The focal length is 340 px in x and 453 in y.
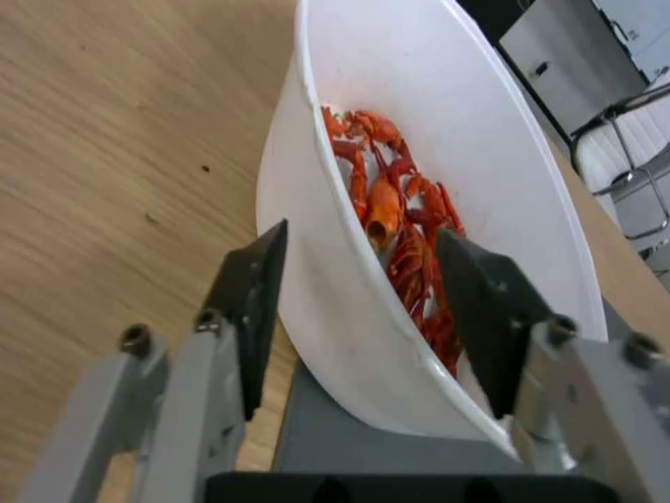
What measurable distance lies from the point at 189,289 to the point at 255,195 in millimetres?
61

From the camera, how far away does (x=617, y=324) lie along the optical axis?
51.2 cm

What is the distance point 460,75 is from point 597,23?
9.768 ft

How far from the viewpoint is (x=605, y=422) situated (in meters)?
0.064

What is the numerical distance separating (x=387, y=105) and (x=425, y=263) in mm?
97

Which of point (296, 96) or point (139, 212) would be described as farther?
point (139, 212)

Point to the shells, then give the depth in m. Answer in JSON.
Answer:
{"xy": [390, 210], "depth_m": 0.229}

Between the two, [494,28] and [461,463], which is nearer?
[461,463]

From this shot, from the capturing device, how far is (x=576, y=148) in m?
2.096

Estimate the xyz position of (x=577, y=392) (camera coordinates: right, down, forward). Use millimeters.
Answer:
(52, 22, 72)

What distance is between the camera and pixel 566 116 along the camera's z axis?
9.212 feet

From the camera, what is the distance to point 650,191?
2689mm

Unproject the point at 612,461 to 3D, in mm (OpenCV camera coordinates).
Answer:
(51, 28, 62)

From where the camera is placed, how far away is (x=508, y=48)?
2.584 meters

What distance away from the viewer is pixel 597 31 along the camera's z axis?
239.6 cm

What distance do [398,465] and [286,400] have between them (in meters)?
0.080

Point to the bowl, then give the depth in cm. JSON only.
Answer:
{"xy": [488, 140], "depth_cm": 25.8}

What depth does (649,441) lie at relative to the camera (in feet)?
0.194

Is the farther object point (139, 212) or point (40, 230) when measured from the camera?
point (139, 212)
